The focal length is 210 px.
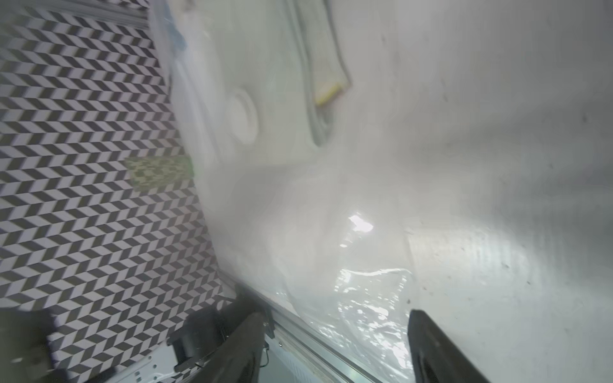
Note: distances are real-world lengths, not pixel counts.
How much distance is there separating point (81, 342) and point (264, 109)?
68.7 cm

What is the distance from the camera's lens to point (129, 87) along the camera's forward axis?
581 millimetres

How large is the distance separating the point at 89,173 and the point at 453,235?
0.748 m

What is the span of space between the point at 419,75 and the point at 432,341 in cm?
12.1

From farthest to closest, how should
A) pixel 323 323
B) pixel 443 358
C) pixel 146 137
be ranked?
1. pixel 146 137
2. pixel 323 323
3. pixel 443 358

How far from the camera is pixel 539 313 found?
0.106 metres

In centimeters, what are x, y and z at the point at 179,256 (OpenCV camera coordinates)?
(-39.7, 17.0, 63.8)

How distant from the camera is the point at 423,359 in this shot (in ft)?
0.250

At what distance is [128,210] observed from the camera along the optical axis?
0.568 meters

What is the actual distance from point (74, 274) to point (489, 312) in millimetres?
764

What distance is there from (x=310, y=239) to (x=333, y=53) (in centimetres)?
15.8

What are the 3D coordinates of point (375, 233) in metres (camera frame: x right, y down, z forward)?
(0.048, 0.027, 0.166)

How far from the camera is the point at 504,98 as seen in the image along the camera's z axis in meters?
0.098

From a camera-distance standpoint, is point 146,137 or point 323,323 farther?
point 146,137

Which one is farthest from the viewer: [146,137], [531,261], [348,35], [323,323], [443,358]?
[146,137]

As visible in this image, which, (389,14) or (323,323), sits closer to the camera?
(389,14)

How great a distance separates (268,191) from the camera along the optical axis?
26.5cm

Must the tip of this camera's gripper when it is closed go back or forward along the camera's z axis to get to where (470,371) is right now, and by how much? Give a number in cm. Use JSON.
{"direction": "back", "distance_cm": 3.3}

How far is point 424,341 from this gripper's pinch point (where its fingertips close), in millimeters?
39

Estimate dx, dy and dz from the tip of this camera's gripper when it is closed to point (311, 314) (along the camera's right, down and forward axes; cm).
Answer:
(-0.7, 8.6, 17.0)

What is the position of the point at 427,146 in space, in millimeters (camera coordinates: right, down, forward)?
(67, -27, 126)

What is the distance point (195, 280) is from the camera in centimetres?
66.1

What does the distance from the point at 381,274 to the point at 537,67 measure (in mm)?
142

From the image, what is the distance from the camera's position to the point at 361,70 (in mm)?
141

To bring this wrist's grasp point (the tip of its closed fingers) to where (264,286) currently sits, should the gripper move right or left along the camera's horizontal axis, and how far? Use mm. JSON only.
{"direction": "left", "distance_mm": 84}

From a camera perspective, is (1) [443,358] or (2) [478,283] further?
(2) [478,283]

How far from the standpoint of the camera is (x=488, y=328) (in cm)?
12.4
